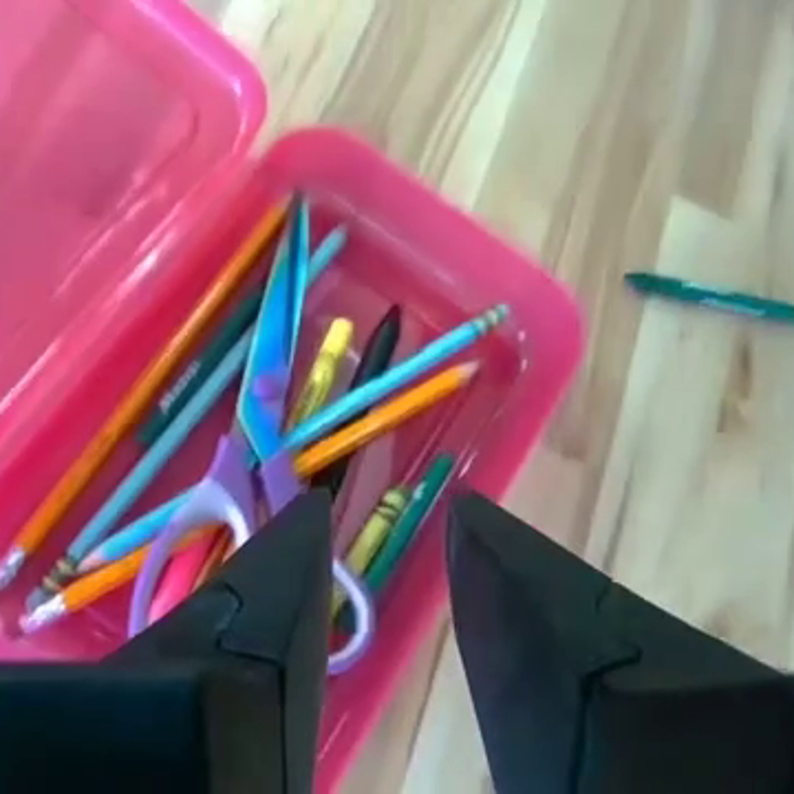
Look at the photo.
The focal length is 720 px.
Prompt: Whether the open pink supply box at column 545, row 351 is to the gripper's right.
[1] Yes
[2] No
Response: [1]

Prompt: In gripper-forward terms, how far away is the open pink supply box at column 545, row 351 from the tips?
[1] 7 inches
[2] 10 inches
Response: [1]

